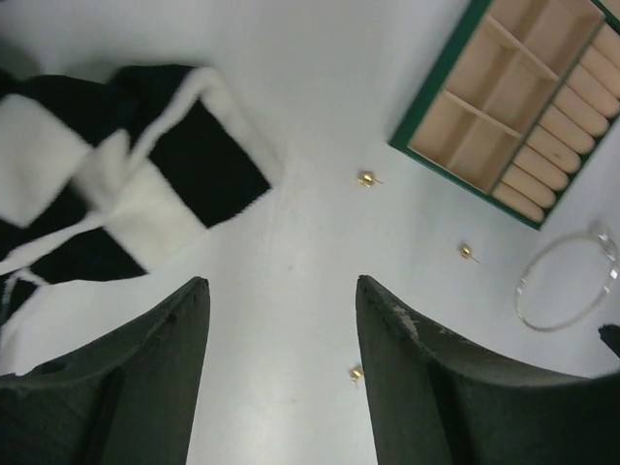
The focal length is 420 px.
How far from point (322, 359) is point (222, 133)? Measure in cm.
Roughly 22.0cm in a straight line.
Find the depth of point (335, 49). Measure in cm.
It's about 28.0cm away.
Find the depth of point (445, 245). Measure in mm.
Roughly 367mm.
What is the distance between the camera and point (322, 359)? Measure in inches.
Point (322, 359) sits about 14.9in away.
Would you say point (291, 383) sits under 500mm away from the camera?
Yes
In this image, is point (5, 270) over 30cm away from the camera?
No
